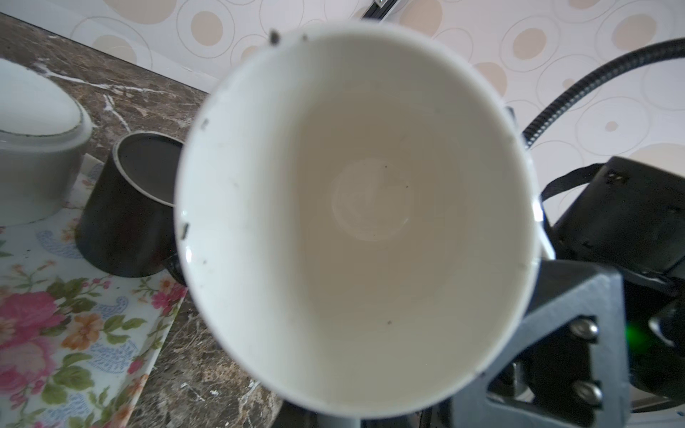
The black cup at column 126, row 222 closer than point column 145, row 110? Yes or no?
Yes
What's the distance from my viewpoint to point column 583, row 19 in millimetres?
473 mm
Q: distance between the floral tray at column 55, row 296 and the black cup at column 126, row 222 in millimetres?
71 mm
Depth ordering question: the floral tray at column 55, row 296 in front of point column 275, row 407 relative to the camera? Yes or no?
Yes
How far away from the viewer does point column 87, row 92 sit in millimetres?
300 mm
Tell me the distance from the camera to point column 138, row 367. Give it in millimetres.
184 mm
